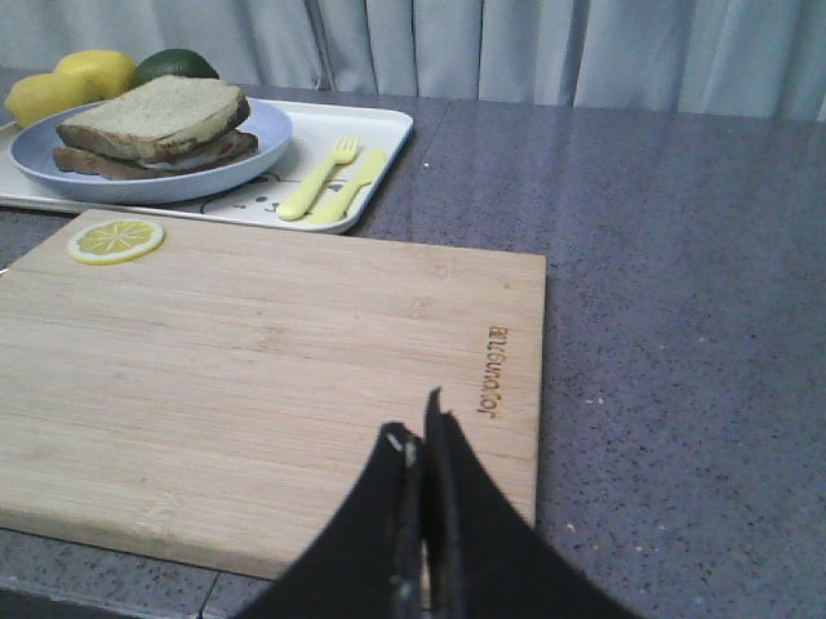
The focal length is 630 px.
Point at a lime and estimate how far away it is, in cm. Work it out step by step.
Pixel: (173, 61)
Edge pixels: (135, 69), (207, 61)
Size in the image = √((207 - 135)² + (69 - 61)²) = 72 px
Actual size ≈ 7.2 cm
Depth = focal length × actual size / size in the image = 630 × 7.2 / 72 = 63.0 cm
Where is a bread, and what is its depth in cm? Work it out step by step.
Pixel: (171, 115)
Edge pixels: (91, 151), (236, 86)
Size in the image = √((236 - 91)² + (151 - 86)²) = 159 px
Actual size ≈ 12.3 cm
Depth = focal length × actual size / size in the image = 630 × 12.3 / 159 = 48.7 cm
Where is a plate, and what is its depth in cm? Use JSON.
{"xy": [32, 147], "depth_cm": 53.4}
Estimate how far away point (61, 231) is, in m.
0.434
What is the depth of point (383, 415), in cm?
29.3
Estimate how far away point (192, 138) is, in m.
0.472
